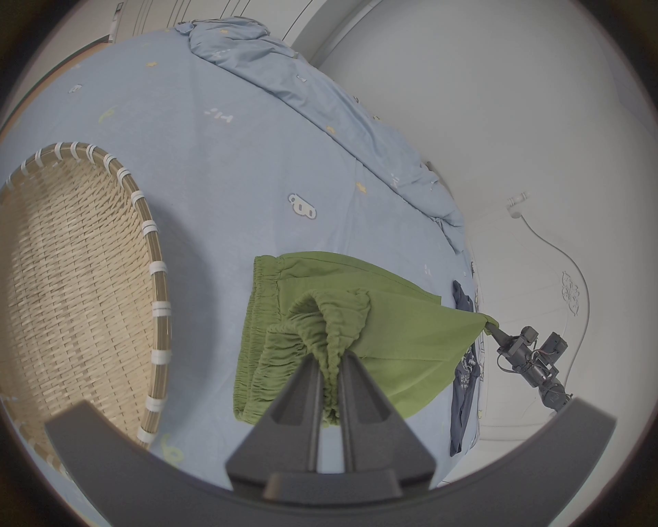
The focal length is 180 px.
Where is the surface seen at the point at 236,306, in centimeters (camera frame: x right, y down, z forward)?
(-9.6, 4.5, 17.0)

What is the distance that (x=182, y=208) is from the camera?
0.159 meters

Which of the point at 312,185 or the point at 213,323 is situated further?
the point at 312,185

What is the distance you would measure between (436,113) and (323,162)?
134.3cm

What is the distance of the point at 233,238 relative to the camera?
189 millimetres

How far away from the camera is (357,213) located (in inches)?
13.78

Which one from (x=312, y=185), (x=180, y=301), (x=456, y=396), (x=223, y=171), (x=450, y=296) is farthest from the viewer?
(x=450, y=296)

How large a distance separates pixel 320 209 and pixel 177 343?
0.266 metres

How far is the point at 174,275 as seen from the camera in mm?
139

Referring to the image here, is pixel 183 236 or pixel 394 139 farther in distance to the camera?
pixel 394 139

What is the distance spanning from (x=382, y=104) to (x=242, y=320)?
1566 millimetres

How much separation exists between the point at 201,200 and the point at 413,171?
2.086 ft

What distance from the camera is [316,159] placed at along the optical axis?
32.8 cm

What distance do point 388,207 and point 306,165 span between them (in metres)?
0.251

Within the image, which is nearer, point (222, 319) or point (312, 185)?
point (222, 319)

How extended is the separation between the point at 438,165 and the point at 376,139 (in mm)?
1268

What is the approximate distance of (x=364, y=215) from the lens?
364 millimetres

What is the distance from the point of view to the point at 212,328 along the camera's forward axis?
0.487 ft

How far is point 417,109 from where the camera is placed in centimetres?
96.0

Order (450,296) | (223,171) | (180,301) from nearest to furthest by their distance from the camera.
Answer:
1. (180,301)
2. (223,171)
3. (450,296)

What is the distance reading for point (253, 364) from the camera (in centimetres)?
14.8

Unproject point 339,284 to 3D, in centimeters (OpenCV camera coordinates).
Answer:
(1.3, 2.7, 23.3)

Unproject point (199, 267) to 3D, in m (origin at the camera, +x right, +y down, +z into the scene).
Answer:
(-0.134, 0.004, 0.157)
